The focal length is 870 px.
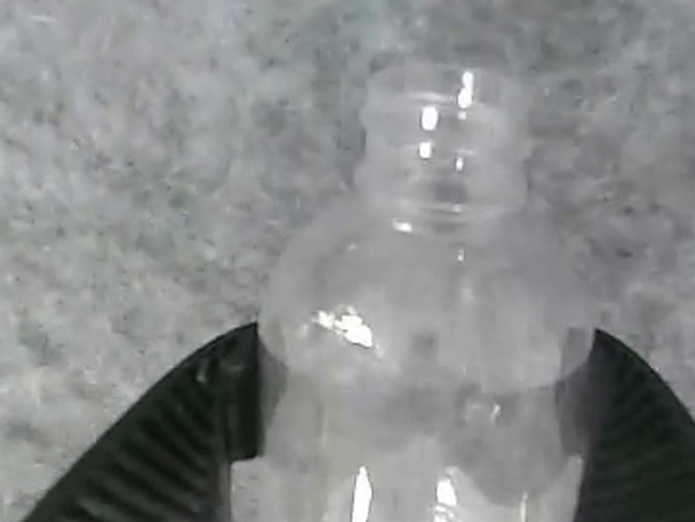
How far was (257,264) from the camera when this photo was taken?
0.422 ft

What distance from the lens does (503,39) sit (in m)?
0.111

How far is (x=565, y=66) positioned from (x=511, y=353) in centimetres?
4.0

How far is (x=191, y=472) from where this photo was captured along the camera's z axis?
100mm

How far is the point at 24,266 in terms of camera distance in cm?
13.6

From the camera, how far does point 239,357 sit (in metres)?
0.120

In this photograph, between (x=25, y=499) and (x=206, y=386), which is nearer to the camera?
(x=206, y=386)

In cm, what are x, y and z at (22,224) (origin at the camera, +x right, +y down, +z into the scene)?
(-4.8, -0.6, 13.3)

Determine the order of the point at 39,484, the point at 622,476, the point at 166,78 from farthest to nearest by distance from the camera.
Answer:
the point at 39,484 > the point at 166,78 > the point at 622,476

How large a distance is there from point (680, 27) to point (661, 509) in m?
0.059

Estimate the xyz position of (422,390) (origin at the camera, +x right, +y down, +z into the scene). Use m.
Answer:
(0.011, 0.018, 0.124)

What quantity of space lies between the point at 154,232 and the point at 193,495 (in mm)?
46

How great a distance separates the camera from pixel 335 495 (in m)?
0.134

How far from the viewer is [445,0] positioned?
109 millimetres

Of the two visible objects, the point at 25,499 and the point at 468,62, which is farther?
the point at 25,499

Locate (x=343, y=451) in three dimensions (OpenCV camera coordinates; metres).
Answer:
(0.000, 0.028, 0.130)

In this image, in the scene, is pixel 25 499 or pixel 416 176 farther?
pixel 25 499

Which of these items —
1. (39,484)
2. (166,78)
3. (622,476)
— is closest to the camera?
(622,476)

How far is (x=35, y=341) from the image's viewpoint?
142mm

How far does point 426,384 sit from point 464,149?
34 mm

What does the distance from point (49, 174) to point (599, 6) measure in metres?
0.080

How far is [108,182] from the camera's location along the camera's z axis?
0.128 m

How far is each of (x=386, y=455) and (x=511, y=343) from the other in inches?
1.01
